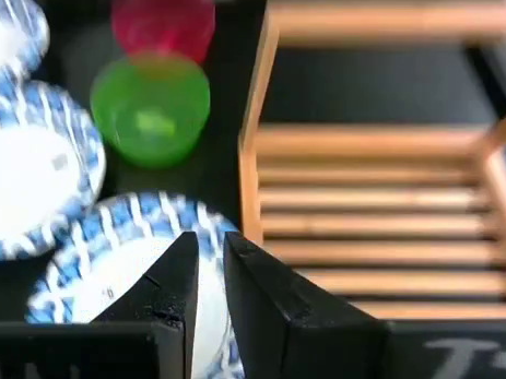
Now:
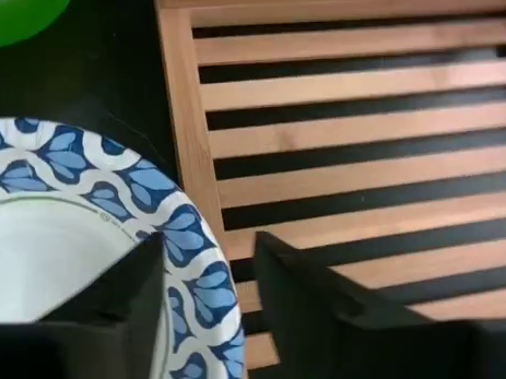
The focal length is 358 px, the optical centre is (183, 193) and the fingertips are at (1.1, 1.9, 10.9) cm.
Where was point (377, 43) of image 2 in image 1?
[373, 173]
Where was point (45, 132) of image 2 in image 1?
[179, 200]
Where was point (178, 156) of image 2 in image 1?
[243, 227]
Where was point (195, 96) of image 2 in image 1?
[255, 196]
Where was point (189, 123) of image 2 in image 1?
[251, 210]
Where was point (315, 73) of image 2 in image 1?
[329, 190]
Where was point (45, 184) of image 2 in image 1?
[173, 225]
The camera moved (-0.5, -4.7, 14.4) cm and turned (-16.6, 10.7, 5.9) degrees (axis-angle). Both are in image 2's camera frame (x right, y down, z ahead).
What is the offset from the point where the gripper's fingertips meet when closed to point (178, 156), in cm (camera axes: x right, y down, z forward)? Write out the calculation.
Same point in image 1: (243, 227)
Lens distortion: small
Without the rotation = (243, 227) rotated by (16.6, -10.7, -5.9) degrees = (173, 119)
Parallax in y = 119 - 156 = -37 px
Pixels from centre = 119 - 193 = -74 px
Depth = (focal length * move down - pixels from centre * move ahead) / parallax = (358 * (-4.7) - (-74) * 14.4) / (-37) = (-1682.6 - (-1065.6)) / (-37) = -617 / (-37) = 16.7 cm
Right of the camera = (x - centre x) * depth / focal length = (178 - 183) * 16.7 / 358 = -0.2 cm
Down from the camera = (y - centre y) * depth / focal length = (156 - 193) * 16.7 / 358 = -1.7 cm
From the fingertips = (right, down, depth) - fingertips = (-0.2, -1.7, 16.7) - (1.1, 1.9, 10.9) = (-1.3, -3.6, 5.8) cm
Between the fingers? no
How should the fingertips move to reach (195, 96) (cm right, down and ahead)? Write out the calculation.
Same point in image 1: (255, 196)
Lens distortion: small, but the parallax is too slight for a reliable depth
Estimated depth ~ 17.6 cm
Right of the camera = (x - centre x) * depth / focal length = (195 - 183) * 17.6 / 358 = 0.6 cm
Down from the camera = (y - centre y) * depth / focal length = (96 - 193) * 17.6 / 358 = -4.8 cm
From the fingertips = (right, down, depth) - fingertips = (0.6, -4.8, 17.6) - (1.1, 1.9, 10.9) = (-0.5, -6.7, 6.7) cm
Between the fingers? no
